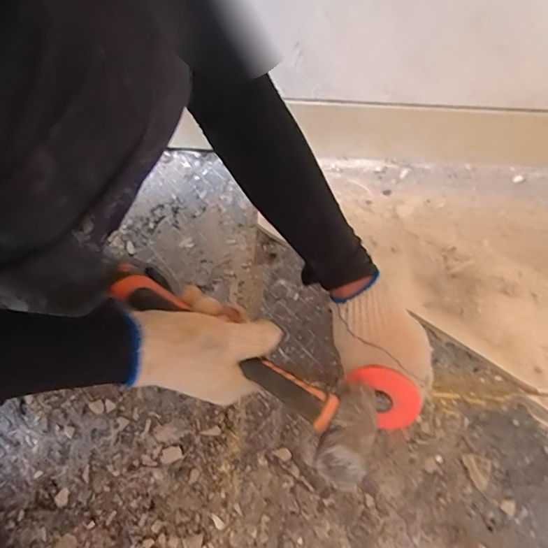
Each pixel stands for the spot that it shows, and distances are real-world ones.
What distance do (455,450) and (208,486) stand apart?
28.1 centimetres

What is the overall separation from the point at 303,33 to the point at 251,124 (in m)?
0.190

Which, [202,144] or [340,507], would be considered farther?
[202,144]

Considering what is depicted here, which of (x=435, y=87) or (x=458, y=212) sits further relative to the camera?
(x=458, y=212)

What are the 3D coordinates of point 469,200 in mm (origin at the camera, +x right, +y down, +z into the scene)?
(303, -113, 672)

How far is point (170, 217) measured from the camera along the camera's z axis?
25.94 inches

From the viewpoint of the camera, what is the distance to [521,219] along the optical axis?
0.661 metres

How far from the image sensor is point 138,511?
45.9 centimetres

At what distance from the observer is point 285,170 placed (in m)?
0.443

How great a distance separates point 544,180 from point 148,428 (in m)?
0.697

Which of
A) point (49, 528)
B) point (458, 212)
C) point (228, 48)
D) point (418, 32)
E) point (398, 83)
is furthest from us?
point (458, 212)

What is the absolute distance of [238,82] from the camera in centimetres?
42.1

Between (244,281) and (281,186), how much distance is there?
191 millimetres

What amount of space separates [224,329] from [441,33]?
43.7cm

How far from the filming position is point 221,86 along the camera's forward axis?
1.389ft

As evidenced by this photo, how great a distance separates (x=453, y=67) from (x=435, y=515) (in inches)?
21.34

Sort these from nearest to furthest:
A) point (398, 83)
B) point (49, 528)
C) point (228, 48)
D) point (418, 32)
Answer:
1. point (228, 48)
2. point (49, 528)
3. point (418, 32)
4. point (398, 83)

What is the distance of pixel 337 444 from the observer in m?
0.342

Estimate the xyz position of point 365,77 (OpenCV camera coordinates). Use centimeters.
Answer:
(12.2, -26.1, 57.7)

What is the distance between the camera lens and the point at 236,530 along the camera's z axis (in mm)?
450

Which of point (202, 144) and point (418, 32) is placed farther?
point (202, 144)

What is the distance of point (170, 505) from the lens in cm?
46.2

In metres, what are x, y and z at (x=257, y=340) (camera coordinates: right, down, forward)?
(-0.015, 0.058, 0.383)
